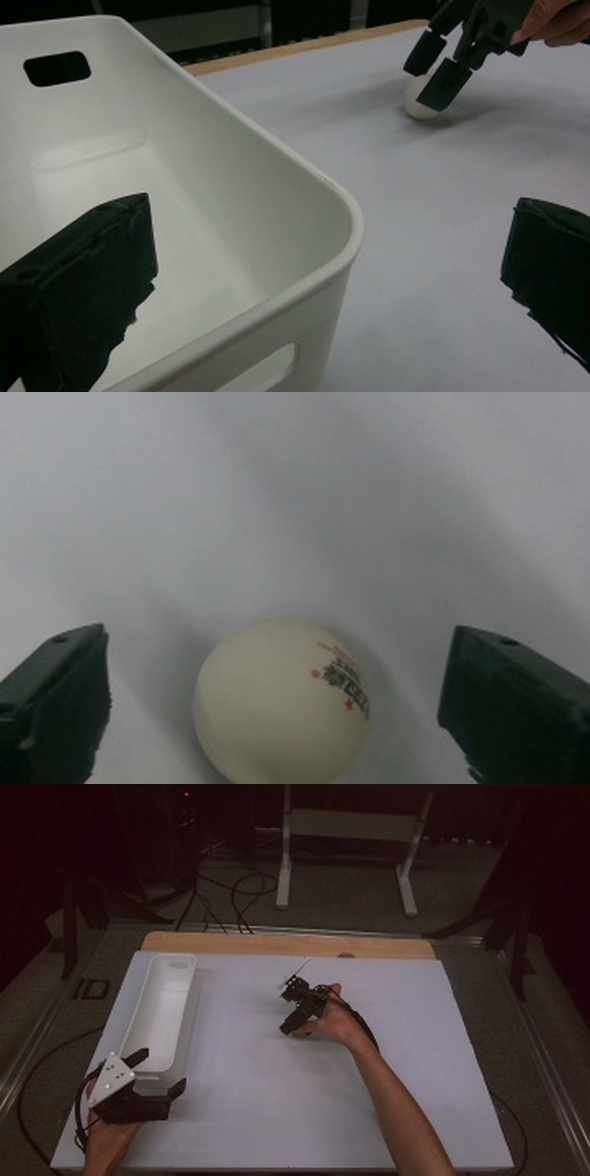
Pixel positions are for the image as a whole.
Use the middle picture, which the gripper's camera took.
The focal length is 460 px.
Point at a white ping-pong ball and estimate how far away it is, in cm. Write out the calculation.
Location: (281, 706)
Edge pixels: (192, 709), (367, 709)
Apparent size = 367 - 192 = 175 px
Actual size ~ 3.8 cm
Depth = focal length * actual size / apparent size = 460 * 3.8 / 175 = 10.0 cm
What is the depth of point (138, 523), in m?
0.133
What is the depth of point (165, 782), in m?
0.129
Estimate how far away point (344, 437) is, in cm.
13.5
